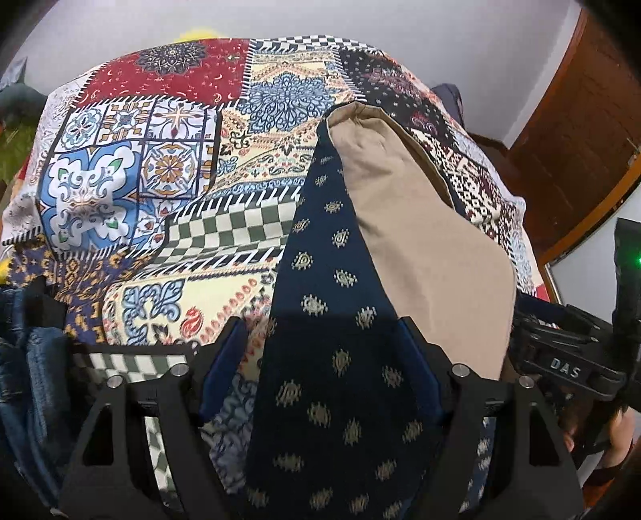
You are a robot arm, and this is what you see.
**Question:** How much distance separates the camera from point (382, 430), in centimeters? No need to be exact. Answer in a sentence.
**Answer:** Looking through the camera, point (382, 430) is about 9 centimeters away.

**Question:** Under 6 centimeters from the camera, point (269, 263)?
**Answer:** no

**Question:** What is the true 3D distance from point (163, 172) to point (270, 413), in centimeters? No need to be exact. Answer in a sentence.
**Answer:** The Euclidean distance from point (163, 172) to point (270, 413) measures 23 centimeters.

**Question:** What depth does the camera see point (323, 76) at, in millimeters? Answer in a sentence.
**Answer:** The distance between the lens and point (323, 76) is 271 millimeters.

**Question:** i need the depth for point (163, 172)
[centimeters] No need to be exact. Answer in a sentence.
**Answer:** The estimated depth of point (163, 172) from the camera is 20 centimeters.

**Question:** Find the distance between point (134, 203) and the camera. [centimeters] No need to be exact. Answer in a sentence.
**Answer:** Along the camera's viewing axis, point (134, 203) is 19 centimeters out.

